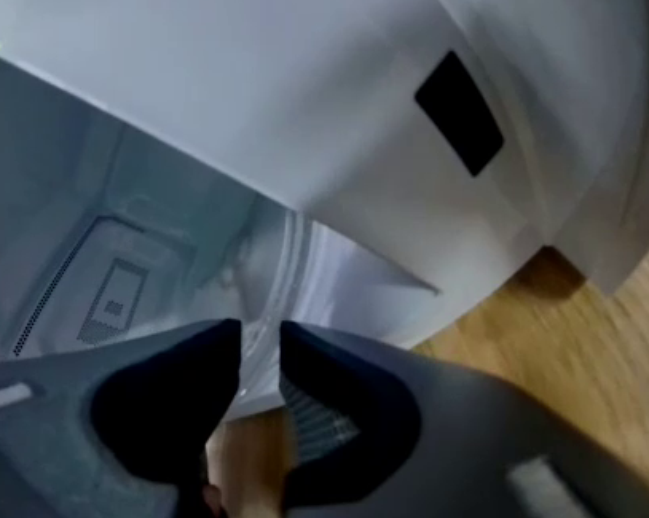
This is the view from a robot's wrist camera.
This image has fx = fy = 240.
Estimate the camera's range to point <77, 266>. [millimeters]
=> 194 millimeters
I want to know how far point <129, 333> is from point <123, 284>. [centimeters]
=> 6.7 centimeters
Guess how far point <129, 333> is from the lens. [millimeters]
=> 224 millimeters
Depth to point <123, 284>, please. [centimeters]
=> 24.3 centimeters
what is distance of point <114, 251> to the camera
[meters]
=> 0.246 meters
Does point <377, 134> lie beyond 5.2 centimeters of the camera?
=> nope
